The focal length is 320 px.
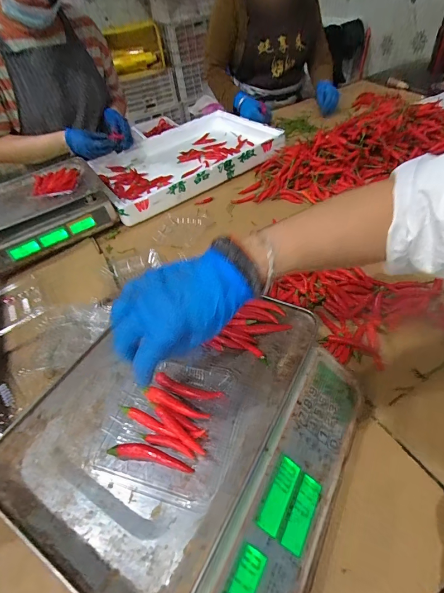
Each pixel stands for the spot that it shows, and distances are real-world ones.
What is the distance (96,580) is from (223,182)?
0.82 metres

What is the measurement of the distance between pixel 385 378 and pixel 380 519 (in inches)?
6.83

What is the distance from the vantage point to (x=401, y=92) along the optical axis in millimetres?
1137

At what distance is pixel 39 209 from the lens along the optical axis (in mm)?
724

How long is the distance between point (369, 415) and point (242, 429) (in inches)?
8.09

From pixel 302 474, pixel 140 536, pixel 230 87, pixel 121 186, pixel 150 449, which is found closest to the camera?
pixel 140 536

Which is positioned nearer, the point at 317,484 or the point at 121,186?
the point at 317,484

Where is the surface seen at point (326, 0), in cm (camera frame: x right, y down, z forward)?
(64.4, -182.1, 195.2)

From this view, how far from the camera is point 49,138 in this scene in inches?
34.27

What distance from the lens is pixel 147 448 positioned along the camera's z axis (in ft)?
0.99

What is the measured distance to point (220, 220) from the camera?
0.74 metres

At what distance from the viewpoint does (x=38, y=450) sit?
324mm

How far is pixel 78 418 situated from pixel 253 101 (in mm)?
1081

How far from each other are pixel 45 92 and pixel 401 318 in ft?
3.29

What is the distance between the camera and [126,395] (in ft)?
1.17

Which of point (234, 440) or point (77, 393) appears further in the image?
point (77, 393)

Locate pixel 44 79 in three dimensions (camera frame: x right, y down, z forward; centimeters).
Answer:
(-46.6, -57.0, 83.4)

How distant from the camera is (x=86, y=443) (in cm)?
32.5

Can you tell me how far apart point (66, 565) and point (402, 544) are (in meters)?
0.32

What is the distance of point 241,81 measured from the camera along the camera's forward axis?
1.14 metres

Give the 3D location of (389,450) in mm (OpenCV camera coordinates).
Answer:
(205, 188, 388)

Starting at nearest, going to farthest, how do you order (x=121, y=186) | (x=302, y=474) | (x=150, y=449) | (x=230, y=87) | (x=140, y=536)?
1. (x=140, y=536)
2. (x=150, y=449)
3. (x=302, y=474)
4. (x=121, y=186)
5. (x=230, y=87)
